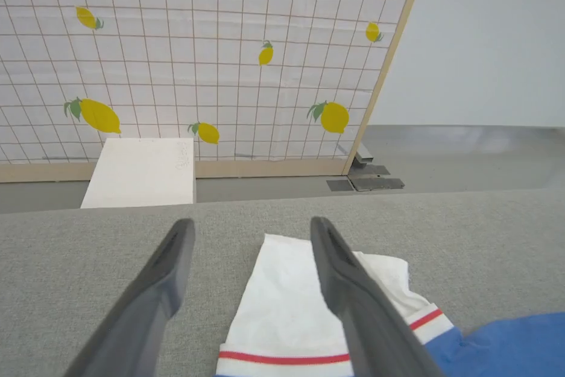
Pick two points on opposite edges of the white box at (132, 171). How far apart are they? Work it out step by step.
Physical span ≈ 23.0 cm
Edge pixels: (93, 173), (194, 170)
Span in pixels = √((194 - 93)² + (173 - 170)²) = 101 px
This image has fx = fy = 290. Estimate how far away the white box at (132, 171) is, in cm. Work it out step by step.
Depth = focal length · physical span / span in pixels = 290 · 23.0 / 101 = 66.0 cm
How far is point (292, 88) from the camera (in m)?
0.713
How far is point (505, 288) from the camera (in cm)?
24.4
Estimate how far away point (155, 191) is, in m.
0.633
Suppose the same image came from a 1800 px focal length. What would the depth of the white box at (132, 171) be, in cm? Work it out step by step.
Depth = focal length · physical span / span in pixels = 1800 · 23.0 / 101 = 409.9 cm
